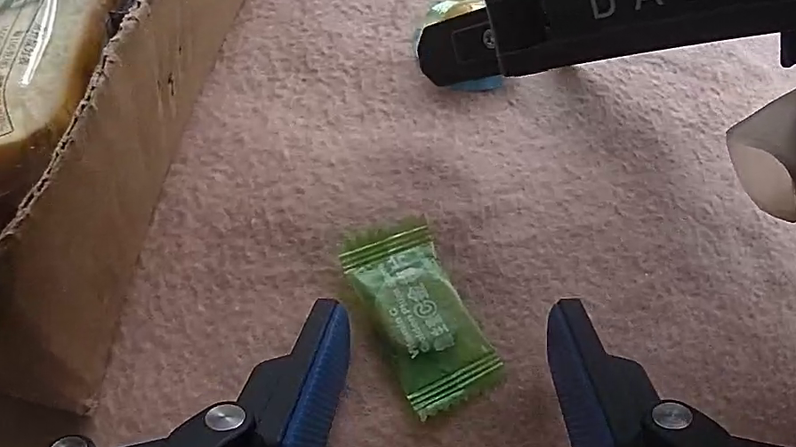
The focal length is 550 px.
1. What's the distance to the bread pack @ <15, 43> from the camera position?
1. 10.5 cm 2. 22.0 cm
1
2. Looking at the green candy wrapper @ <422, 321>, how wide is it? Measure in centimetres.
2.2 cm.
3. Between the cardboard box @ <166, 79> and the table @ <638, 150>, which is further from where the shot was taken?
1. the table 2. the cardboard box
1
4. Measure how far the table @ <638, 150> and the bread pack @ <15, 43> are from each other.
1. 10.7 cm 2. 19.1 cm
2
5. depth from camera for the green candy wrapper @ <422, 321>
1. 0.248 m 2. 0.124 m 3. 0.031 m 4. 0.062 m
2
